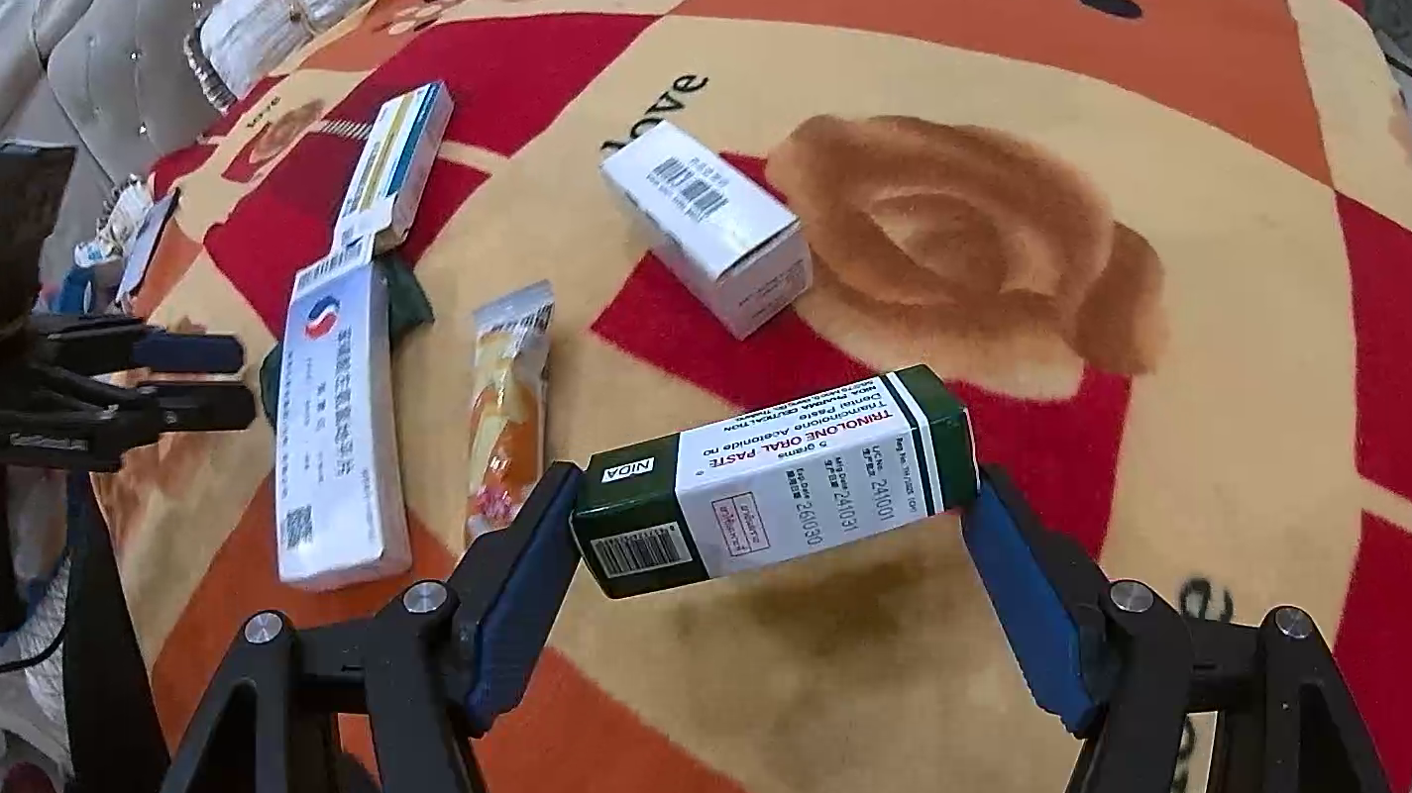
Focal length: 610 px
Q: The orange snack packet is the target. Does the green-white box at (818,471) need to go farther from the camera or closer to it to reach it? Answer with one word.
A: Farther.
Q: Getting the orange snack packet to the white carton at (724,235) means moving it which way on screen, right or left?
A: Right.
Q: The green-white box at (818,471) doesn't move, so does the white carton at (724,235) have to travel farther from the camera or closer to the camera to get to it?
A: Closer.
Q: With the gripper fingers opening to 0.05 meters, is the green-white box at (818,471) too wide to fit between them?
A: Nope.
